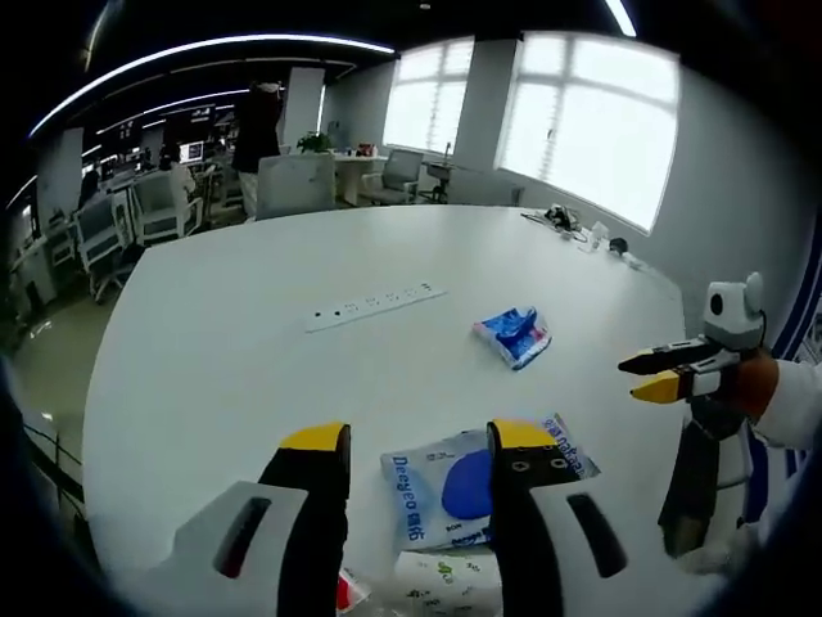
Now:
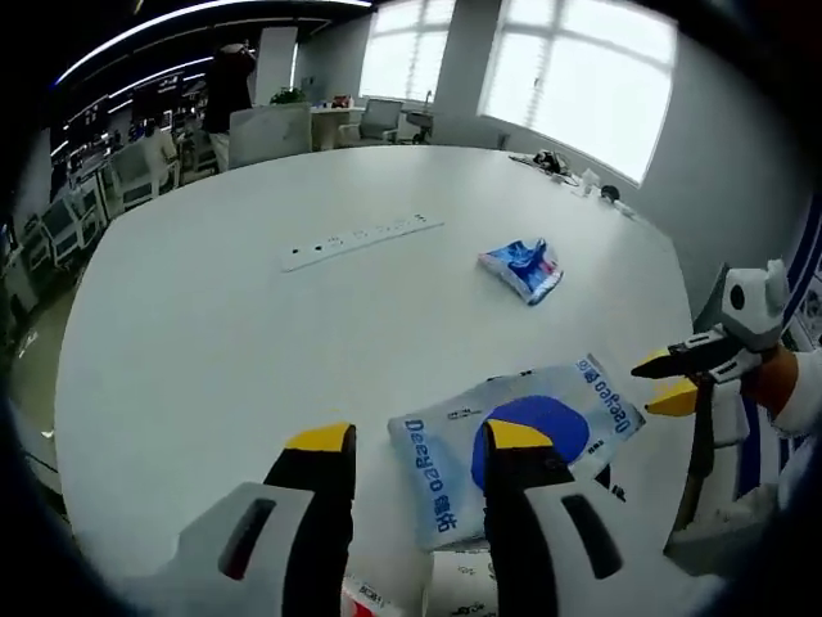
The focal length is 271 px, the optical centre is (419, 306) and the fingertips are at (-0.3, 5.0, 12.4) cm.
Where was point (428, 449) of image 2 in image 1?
[408, 478]
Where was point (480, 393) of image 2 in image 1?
[456, 442]
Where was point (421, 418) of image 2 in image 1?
[406, 456]
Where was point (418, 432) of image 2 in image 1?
[402, 466]
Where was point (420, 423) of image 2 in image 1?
[405, 459]
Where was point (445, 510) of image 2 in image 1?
[415, 524]
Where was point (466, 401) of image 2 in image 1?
[444, 447]
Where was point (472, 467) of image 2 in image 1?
[442, 496]
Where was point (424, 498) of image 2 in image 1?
[401, 513]
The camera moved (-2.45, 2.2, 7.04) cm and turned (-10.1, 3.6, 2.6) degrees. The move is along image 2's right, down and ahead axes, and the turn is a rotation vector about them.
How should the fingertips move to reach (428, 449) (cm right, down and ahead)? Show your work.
Match in image 1: (408, 478)
Lens distortion: too large to triangulate
Depth by eye ≈ 17.3 cm
Right of the camera ≈ 0.6 cm
Down from the camera ≈ 10.1 cm
Offset = (right, down, depth) - fingertips = (0.6, 10.1, 17.3) - (-0.3, 5.0, 12.4) = (0.9, 5.1, 4.9) cm
Is that point where the fingertips would close? no
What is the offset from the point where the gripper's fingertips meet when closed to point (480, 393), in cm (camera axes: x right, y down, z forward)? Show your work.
Match in image 1: (456, 442)
Lens distortion: small
With the camera's turn undone = (456, 442) rotated by (10.1, -3.6, -2.6) degrees = (441, 385)
Parallax in x = 441 - 480 = -39 px
Pixels from centre = 441 - 419 = 22 px
Depth = (focal length * move right - pixels from centre * move ahead) / parallax = (271 * (-2.45) - 22 * 7.04) / (-39) = (-663.95 - 154.88) / (-39) = -818.83 / (-39) = 21.0 cm
Right of the camera ≈ 5.0 cm
Down from the camera ≈ 7.2 cm
Offset = (right, down, depth) - fingertips = (5.0, 7.2, 21.0) - (-0.3, 5.0, 12.4) = (5.3, 2.2, 8.6) cm
Is that point where the fingertips would close? no
